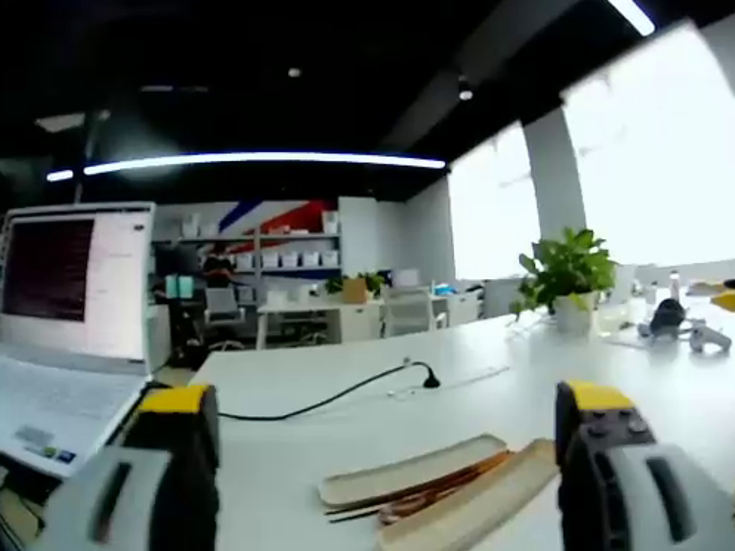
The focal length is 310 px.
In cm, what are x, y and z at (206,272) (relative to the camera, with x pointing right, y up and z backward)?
(-246.7, 0.5, -428.7)

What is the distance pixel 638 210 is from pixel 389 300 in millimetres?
2453

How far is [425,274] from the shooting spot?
524.9 centimetres

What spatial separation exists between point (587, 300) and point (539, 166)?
2520 mm

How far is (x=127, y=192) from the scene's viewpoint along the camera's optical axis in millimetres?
3949

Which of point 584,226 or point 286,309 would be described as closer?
point 584,226

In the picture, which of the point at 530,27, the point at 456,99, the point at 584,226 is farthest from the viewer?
the point at 456,99

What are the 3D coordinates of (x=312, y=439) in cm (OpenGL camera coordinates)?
(-8.7, -25.3, -42.5)

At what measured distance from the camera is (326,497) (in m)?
0.278

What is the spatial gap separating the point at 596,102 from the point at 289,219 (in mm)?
4697

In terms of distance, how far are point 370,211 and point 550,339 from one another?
486.4cm

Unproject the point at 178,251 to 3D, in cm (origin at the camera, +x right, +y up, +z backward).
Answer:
(-234.8, 24.4, -331.1)

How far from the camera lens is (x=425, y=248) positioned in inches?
205.45

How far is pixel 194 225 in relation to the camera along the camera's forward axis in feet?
14.364

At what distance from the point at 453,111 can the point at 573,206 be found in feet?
5.816

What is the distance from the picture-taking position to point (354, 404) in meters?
0.572

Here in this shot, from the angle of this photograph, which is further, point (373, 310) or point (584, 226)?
point (373, 310)

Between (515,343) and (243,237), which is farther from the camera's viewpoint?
(243,237)

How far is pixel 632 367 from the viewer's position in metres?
0.464

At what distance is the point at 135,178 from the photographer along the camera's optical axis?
386.3 centimetres

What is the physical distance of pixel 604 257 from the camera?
850mm

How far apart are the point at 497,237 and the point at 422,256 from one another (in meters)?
1.891

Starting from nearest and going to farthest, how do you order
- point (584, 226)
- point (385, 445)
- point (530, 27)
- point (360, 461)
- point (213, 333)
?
point (360, 461) < point (385, 445) < point (530, 27) < point (584, 226) < point (213, 333)
